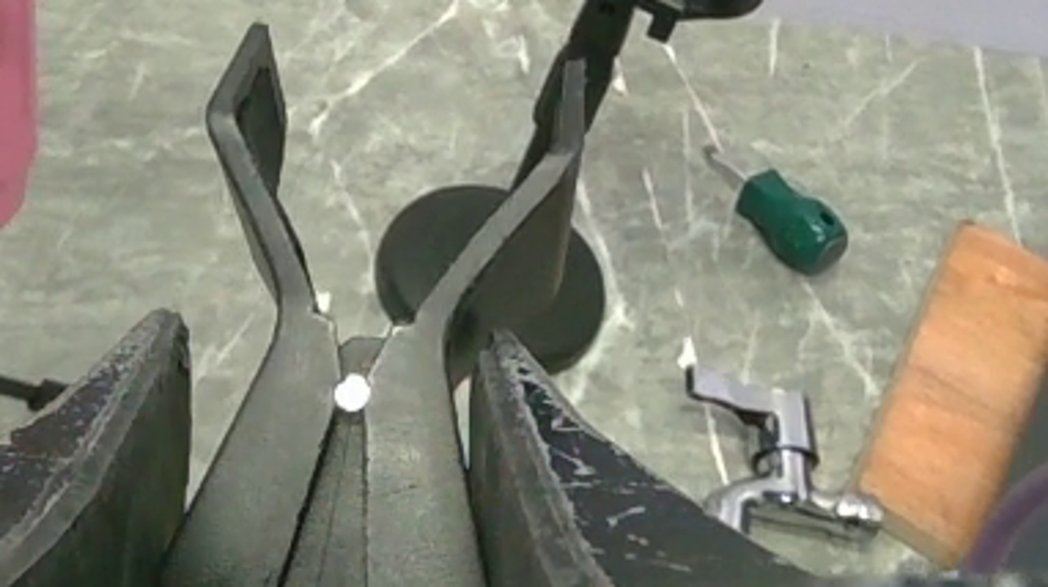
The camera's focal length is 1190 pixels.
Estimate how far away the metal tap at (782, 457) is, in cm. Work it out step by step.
Physical size ≈ 5.8 cm
Opposite edges: (778, 522), (788, 391)
Size in the image = √((788 - 778)² + (522 - 391)²) = 131 px
Distance from the camera = focal length × physical size / size in the image = 1190 × 5.8 / 131 = 52.7 cm
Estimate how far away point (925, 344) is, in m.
0.585
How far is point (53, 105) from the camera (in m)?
0.590
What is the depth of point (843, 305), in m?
0.609
